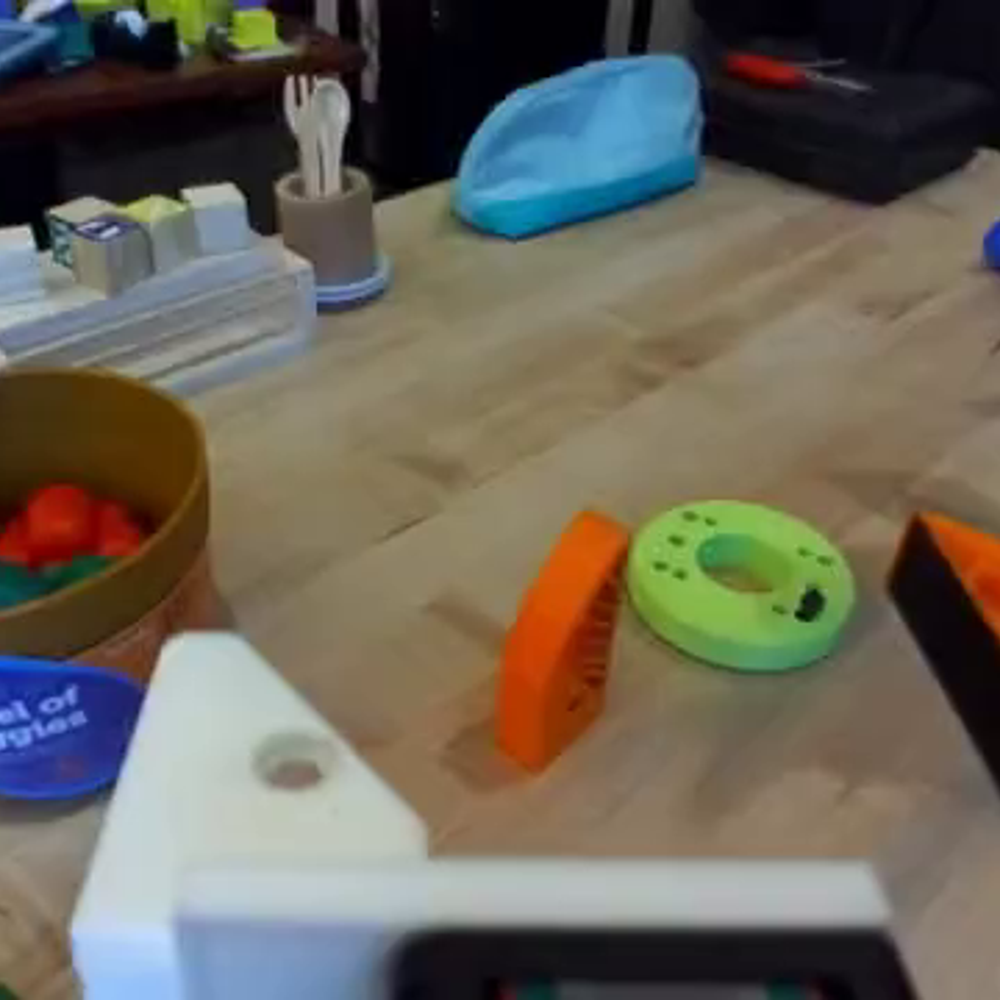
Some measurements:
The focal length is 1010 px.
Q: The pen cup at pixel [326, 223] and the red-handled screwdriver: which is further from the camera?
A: the red-handled screwdriver
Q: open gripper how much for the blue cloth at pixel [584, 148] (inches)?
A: about 3.9 in
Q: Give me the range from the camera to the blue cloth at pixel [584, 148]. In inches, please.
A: about 28.8 in
